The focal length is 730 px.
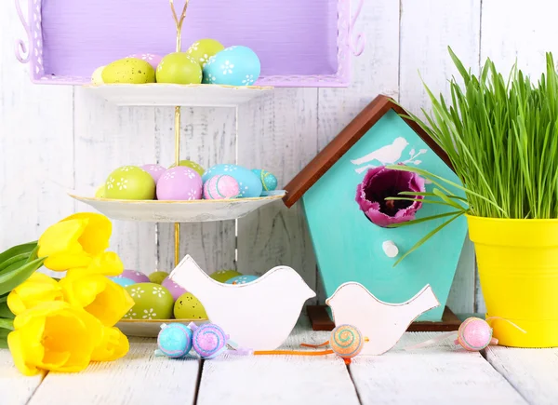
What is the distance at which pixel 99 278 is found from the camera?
99 centimetres

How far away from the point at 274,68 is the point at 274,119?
9 cm

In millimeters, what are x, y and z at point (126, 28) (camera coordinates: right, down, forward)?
(-271, -310, 1311)

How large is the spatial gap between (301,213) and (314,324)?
0.24 m

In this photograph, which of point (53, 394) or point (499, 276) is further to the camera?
point (499, 276)

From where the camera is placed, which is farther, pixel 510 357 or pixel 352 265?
pixel 352 265

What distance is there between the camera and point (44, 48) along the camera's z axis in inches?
51.6

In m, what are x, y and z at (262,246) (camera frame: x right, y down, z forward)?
(-0.03, 0.08, 1.36)

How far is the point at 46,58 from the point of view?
1.31m

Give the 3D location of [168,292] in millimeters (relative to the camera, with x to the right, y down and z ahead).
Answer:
(-170, 139, 1134)

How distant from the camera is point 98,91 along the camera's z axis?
3.55 feet

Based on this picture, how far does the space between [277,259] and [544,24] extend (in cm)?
65

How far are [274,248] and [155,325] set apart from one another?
0.34 metres

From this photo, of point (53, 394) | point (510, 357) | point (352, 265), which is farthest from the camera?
point (352, 265)

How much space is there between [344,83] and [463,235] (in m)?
0.33

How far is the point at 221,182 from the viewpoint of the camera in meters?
1.07

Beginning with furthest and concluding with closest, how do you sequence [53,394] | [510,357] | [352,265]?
[352,265] > [510,357] > [53,394]

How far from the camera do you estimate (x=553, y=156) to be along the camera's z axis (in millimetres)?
998

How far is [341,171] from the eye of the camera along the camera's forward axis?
3.89 feet

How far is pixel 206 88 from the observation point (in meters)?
1.05

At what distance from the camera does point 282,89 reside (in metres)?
1.34

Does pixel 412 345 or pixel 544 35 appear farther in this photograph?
pixel 544 35

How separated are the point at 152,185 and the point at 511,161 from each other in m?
0.51
